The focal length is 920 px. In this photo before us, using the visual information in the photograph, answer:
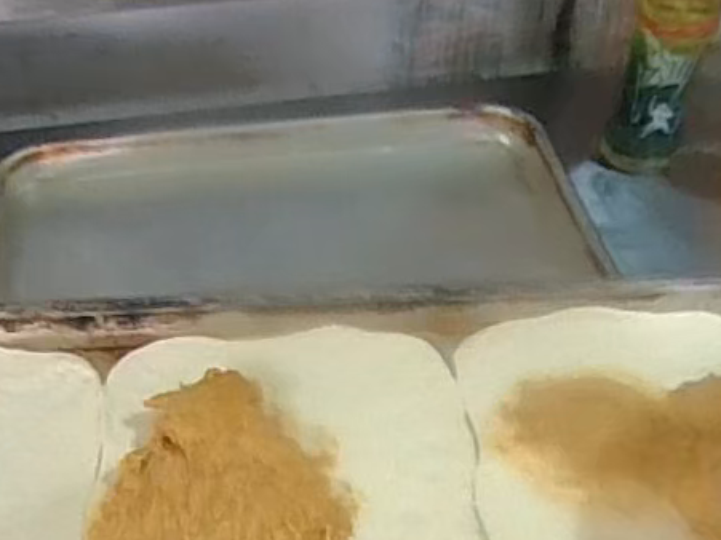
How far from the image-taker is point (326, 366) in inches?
20.39

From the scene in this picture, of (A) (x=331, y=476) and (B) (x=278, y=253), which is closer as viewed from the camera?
(A) (x=331, y=476)

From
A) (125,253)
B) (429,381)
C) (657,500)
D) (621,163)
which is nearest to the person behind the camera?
(657,500)

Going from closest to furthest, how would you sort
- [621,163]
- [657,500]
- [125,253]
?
[657,500], [125,253], [621,163]

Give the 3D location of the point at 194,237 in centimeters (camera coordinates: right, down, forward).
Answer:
(-11.9, -2.3, 65.2)

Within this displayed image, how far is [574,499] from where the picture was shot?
0.460 m

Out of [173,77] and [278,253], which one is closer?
[278,253]

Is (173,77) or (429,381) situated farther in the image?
(173,77)

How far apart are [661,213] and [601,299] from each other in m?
0.387

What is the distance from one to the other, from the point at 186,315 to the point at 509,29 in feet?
2.182

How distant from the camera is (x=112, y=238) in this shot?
25.03 inches

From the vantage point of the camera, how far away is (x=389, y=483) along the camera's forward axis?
0.465m

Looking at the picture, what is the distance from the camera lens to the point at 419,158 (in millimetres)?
683

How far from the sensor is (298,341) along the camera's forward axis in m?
0.530

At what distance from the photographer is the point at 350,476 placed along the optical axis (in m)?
0.465

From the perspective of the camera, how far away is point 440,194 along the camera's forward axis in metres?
0.670

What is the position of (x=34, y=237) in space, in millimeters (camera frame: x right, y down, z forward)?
(-225, -23, 619)

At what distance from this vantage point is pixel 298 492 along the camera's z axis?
442mm

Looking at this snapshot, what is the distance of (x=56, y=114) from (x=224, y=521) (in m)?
0.733

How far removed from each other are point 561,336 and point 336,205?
20.7 cm

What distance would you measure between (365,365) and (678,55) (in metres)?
0.501

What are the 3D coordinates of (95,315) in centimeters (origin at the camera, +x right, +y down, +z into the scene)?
(-15.2, 2.6, 51.5)

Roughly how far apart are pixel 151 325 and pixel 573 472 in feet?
0.797
